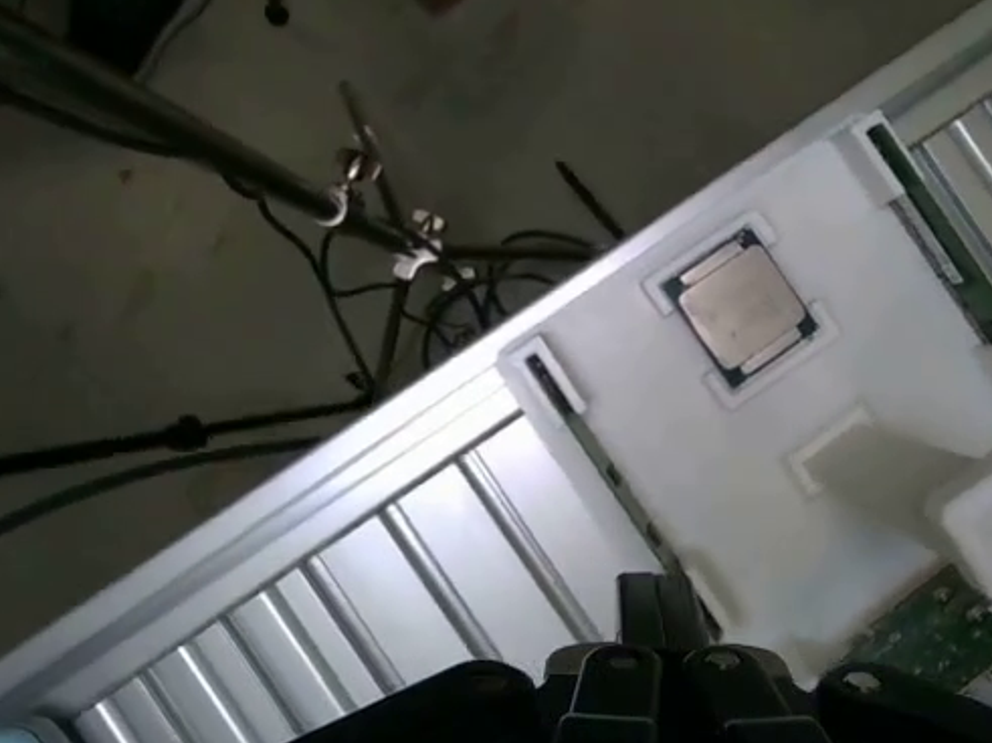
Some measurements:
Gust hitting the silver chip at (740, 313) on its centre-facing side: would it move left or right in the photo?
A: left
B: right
B

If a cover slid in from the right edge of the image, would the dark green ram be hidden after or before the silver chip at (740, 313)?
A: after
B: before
B

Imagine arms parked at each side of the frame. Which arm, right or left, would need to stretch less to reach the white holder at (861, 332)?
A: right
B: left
A

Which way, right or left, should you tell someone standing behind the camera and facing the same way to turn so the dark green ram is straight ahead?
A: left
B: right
B

